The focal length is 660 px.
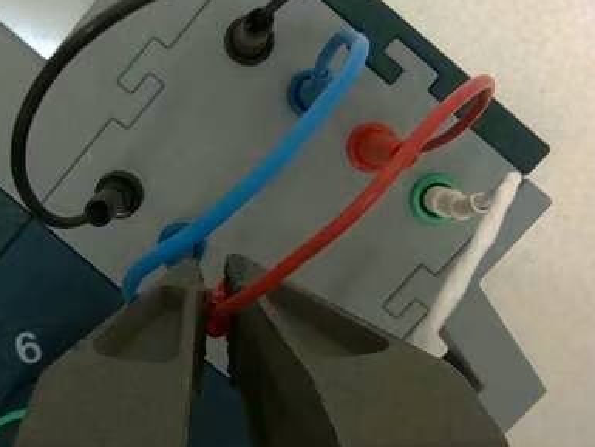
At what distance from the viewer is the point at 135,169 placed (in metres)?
0.182

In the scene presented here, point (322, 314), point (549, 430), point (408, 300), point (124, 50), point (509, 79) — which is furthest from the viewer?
point (549, 430)

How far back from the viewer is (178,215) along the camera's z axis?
186 millimetres

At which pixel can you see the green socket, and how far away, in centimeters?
[436,203], 18.5 centimeters

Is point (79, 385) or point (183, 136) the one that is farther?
point (183, 136)

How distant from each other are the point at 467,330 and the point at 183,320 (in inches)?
4.72

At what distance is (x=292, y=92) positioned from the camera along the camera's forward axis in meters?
0.181

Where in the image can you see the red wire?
(390,175)

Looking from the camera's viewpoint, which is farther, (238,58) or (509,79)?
(509,79)

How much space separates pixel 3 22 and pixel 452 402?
0.501ft

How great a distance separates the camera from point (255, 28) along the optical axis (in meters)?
0.151

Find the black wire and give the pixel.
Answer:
[23,122]

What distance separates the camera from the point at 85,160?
0.589 ft

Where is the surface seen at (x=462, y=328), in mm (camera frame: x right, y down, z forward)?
(45, 29, 201)

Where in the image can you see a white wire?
[467, 259]

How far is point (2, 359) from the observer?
18.7 centimetres

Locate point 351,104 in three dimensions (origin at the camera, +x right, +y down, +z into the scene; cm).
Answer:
(1.4, -3.3, 18.6)

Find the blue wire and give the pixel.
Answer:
(271,163)

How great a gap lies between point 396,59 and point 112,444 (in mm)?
142

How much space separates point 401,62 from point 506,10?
0.358 ft

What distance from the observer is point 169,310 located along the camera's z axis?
10.6 cm

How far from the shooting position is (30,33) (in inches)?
6.74
